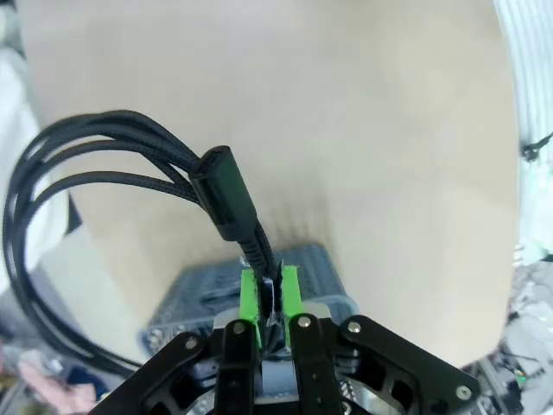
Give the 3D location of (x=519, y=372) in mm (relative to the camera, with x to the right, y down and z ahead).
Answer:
(1464, 969, 1304)

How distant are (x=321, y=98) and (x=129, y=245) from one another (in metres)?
0.30

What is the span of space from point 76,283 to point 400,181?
1653 mm

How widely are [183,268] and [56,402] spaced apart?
7.617 feet

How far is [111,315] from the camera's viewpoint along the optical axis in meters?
1.46

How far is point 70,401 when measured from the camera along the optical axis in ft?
5.42

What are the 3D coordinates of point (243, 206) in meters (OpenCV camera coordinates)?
(-0.013, -0.002, 0.116)

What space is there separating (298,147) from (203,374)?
0.905 ft

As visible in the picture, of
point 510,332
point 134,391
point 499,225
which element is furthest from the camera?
point 510,332

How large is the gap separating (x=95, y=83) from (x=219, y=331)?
0.33m

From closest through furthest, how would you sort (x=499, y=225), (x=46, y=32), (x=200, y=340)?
(x=200, y=340) → (x=46, y=32) → (x=499, y=225)

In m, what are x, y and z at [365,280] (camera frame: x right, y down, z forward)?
(0.118, 0.092, 0.406)

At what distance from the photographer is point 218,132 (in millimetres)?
329

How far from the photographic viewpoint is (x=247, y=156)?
13.41 inches

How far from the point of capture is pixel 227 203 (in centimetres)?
10.8

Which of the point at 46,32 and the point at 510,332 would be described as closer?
the point at 46,32

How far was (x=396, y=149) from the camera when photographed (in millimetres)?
338

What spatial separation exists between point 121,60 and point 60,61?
0.298 feet

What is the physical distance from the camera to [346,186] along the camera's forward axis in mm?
355

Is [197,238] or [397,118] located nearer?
[397,118]

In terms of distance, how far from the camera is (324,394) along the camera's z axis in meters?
0.07

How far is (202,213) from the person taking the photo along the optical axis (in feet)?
1.20

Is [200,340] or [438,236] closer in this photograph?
[200,340]
